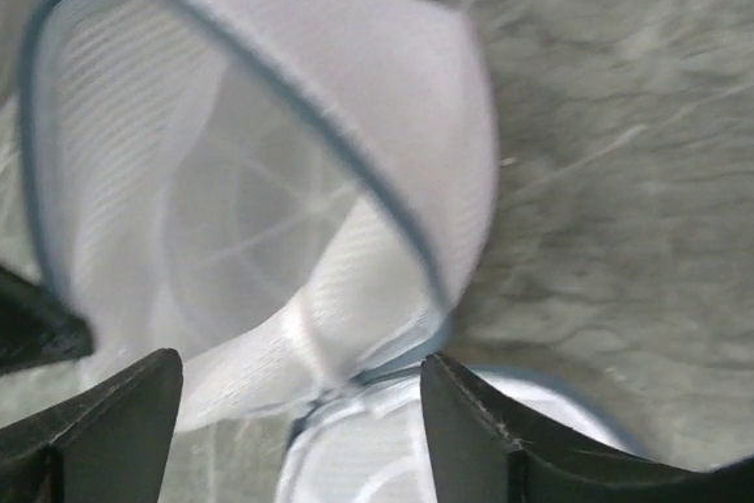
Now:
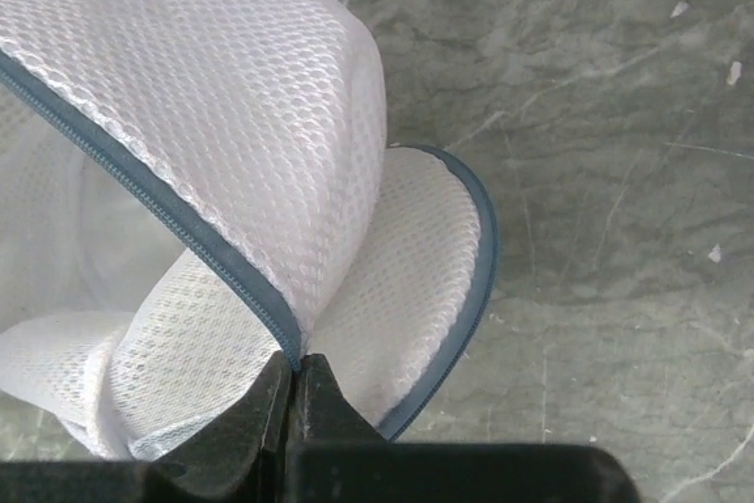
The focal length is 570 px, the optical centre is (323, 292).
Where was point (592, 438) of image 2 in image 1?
out of view
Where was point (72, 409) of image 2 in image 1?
moved
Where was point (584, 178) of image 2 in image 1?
[749, 210]
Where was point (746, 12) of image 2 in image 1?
out of view
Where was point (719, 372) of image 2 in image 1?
out of view
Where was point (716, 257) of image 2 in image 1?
out of view
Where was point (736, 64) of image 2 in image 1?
out of view
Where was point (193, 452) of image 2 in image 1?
on the gripper
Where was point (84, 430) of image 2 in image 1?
moved
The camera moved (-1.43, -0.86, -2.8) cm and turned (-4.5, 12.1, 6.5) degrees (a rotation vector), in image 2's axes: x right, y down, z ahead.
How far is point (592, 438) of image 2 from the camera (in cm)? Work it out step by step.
Same point in image 1: out of view, so can't triangulate
Depth ≈ 24.0 cm
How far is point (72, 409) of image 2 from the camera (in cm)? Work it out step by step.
Same point in image 1: it moved, so can't triangulate
Depth ≈ 16.3 cm
